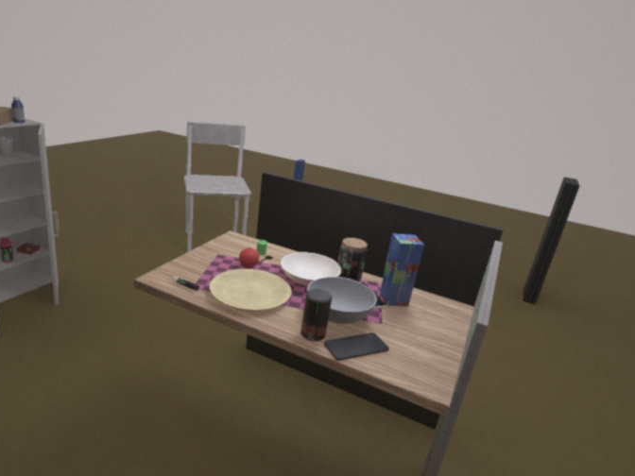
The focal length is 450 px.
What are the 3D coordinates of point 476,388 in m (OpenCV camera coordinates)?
(0.754, 0.721, 2.237)

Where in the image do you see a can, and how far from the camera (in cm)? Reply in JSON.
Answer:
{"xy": [316, 314], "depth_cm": 112.4}

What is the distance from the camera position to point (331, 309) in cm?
118.5

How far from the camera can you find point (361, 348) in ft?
3.765

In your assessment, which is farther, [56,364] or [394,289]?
[56,364]

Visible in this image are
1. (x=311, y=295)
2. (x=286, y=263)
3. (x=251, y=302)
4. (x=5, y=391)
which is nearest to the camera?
(x=311, y=295)

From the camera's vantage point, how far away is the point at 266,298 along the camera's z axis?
4.294 ft

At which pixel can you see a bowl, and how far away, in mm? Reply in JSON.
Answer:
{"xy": [346, 298], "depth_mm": 1348}

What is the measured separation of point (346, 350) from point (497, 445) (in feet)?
3.847

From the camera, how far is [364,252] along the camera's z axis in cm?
145.4

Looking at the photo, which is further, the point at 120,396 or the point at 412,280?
the point at 120,396

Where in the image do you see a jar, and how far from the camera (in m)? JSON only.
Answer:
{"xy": [352, 259], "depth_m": 1.447}

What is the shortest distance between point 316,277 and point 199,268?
0.378 metres

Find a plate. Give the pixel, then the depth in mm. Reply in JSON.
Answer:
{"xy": [250, 289], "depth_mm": 1345}

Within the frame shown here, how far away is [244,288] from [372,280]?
1.462 feet

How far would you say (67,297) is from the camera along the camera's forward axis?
7.852ft

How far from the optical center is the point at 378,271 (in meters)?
1.823

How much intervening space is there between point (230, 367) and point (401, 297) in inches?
41.46

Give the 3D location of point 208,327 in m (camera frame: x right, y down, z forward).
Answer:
(-0.577, 0.475, 2.350)

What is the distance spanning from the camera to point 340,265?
1.476 meters

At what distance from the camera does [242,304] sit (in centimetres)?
125.5
